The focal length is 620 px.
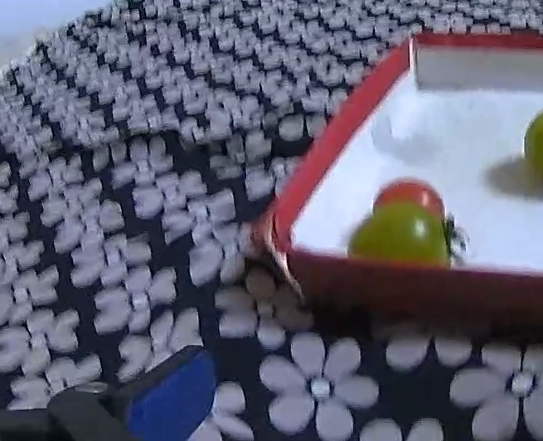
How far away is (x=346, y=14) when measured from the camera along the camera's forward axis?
516 millimetres

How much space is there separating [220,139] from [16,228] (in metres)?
0.12

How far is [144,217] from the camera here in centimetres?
29.5

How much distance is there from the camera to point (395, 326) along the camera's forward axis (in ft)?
0.65

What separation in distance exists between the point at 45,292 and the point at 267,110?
18.0 centimetres

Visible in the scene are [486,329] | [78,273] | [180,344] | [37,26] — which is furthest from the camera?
[37,26]

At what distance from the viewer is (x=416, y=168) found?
0.28 m

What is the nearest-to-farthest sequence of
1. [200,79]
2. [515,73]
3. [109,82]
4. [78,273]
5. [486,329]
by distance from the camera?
[486,329]
[78,273]
[515,73]
[200,79]
[109,82]

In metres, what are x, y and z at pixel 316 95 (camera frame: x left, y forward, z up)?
(-0.026, 0.372, 0.076)

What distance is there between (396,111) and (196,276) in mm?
141

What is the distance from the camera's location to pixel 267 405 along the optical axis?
0.18 m

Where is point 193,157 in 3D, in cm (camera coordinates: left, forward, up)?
(4.3, 33.4, 3.4)

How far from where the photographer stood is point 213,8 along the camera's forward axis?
24.59 inches

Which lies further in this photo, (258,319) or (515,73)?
(515,73)

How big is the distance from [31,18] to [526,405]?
931mm

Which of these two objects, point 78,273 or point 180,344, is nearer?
point 180,344

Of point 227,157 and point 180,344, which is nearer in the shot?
point 180,344

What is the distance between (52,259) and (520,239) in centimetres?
20.7

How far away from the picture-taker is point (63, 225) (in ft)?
1.00

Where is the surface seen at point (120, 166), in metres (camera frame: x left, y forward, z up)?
(0.087, 0.346, 0.030)

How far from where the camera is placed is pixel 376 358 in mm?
192

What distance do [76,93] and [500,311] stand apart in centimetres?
40.5

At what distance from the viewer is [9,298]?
260 millimetres
